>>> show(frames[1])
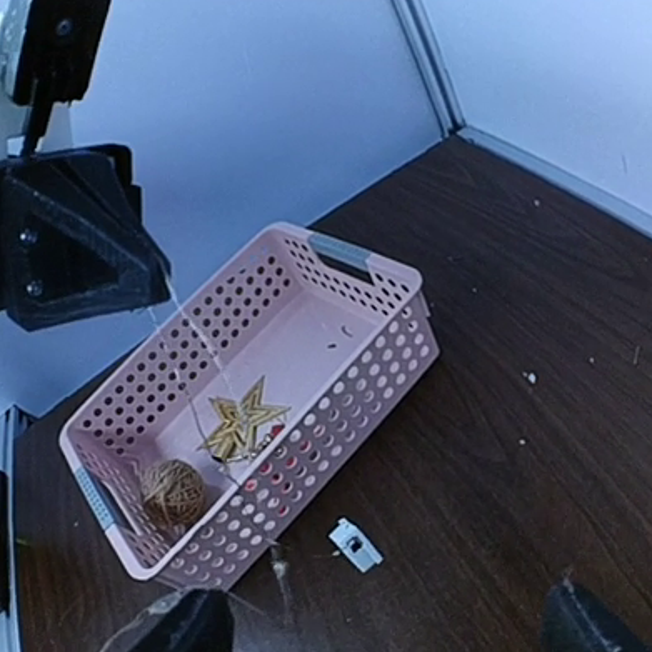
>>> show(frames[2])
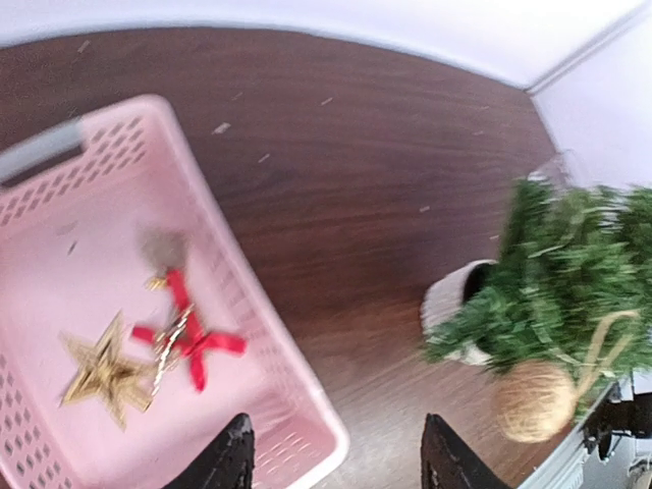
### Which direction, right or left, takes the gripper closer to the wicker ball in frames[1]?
Left

